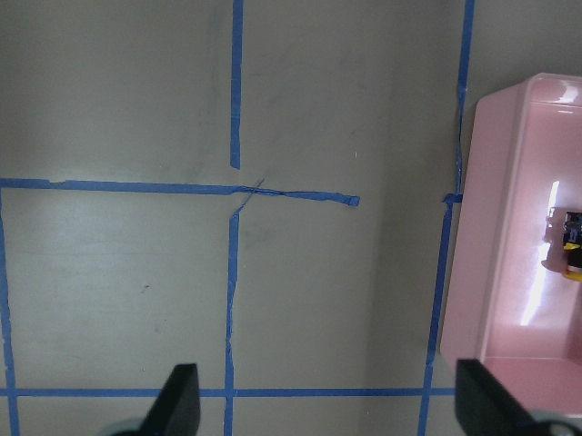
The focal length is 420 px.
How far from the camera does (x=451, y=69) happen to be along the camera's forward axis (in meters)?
0.448

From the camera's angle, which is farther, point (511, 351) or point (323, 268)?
point (511, 351)

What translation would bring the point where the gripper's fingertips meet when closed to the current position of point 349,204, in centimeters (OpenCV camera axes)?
(5.1, -7.2, 30.5)

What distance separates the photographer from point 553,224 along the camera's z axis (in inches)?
19.15

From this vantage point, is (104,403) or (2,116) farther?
(104,403)

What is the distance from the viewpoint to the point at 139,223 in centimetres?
45.2

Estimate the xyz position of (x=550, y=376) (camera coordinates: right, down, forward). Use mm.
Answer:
(297, 183, 484)

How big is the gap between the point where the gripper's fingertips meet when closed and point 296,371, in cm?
35.8

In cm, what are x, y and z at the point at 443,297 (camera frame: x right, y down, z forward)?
(17.6, 9.3, 49.4)

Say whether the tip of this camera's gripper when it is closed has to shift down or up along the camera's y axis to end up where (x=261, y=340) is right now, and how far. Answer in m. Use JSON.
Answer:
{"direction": "down", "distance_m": 0.083}

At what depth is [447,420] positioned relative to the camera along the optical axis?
52.3cm

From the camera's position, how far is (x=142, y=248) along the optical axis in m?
0.457

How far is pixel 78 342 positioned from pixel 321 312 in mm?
274

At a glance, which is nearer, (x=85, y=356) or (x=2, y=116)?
(x=2, y=116)

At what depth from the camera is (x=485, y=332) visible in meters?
0.395

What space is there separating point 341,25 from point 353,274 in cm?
26.6

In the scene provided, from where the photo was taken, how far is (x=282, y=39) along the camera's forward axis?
0.429m

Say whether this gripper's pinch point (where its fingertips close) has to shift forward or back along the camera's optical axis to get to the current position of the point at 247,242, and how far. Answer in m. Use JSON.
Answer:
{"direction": "forward", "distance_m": 0.304}

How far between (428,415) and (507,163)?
1.067 feet

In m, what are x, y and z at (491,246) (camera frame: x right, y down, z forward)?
(0.188, 0.027, 0.400)

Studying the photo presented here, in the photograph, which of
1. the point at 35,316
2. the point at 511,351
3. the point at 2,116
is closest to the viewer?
the point at 2,116

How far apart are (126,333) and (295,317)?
18.9 cm

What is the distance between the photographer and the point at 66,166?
1.429 feet

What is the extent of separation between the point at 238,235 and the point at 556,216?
363 millimetres

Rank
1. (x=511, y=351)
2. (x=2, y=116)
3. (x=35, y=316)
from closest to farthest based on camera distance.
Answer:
(x=2, y=116), (x=35, y=316), (x=511, y=351)

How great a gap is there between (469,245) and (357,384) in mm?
211

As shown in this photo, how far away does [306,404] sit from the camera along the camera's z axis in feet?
1.657
